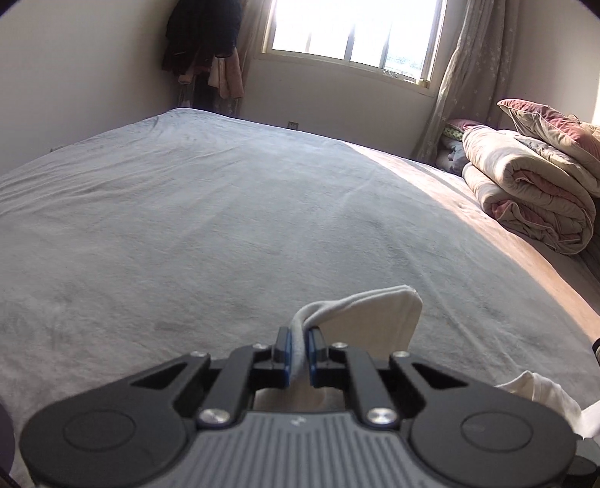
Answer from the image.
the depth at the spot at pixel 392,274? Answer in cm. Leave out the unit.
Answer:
40.5
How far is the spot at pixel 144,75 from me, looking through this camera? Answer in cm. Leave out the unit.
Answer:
160.3
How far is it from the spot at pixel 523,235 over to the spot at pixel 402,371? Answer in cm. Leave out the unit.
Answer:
97.4
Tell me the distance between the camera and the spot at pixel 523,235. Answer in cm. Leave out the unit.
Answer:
73.8
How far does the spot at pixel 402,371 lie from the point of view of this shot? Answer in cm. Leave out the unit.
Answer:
8.1
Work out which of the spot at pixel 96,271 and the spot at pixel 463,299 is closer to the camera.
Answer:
spot at pixel 96,271
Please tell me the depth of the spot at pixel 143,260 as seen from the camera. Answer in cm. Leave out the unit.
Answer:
32.5
